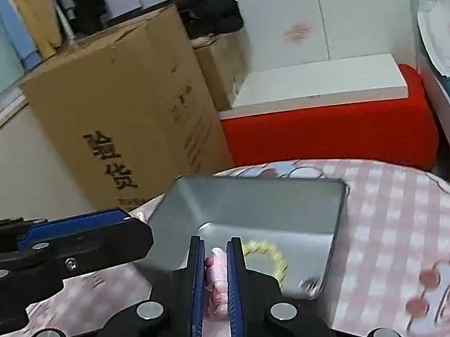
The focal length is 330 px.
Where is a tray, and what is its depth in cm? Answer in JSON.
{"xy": [292, 213], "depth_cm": 26.0}
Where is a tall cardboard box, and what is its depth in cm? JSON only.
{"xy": [125, 109], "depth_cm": 81.5}
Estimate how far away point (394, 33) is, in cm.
110.7
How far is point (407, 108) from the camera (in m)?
0.944
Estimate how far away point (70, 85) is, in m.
0.808
